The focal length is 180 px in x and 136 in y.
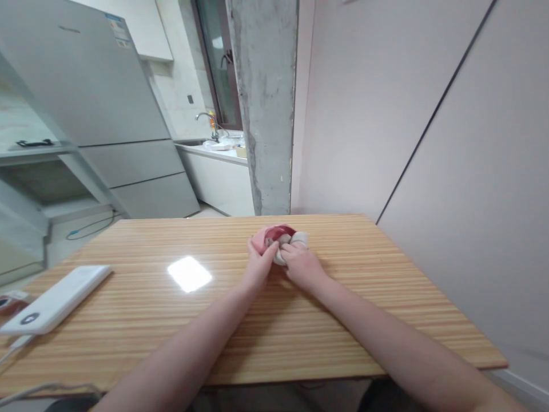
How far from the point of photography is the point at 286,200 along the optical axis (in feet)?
2.687

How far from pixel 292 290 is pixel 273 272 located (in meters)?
0.062

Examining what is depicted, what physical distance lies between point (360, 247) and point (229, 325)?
0.383 m

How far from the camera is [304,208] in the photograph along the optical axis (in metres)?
0.802

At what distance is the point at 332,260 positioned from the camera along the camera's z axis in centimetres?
42.9

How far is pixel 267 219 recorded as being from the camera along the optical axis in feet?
2.007

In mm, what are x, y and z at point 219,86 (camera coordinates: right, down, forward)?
(-536, -1545, 1725)

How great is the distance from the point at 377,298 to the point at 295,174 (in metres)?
0.585

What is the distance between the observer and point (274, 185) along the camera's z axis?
0.826 metres

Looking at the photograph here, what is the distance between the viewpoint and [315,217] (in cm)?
61.5

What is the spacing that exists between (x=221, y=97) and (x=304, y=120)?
1.723 m

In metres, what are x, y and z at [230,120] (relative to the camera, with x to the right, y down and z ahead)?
(-0.470, -1.215, 1.895)

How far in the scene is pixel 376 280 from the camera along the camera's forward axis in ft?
1.253

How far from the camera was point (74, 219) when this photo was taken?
195.4 centimetres

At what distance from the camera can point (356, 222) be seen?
23.03 inches

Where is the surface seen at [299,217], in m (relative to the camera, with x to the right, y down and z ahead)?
(0.089, 0.054, 0.615)
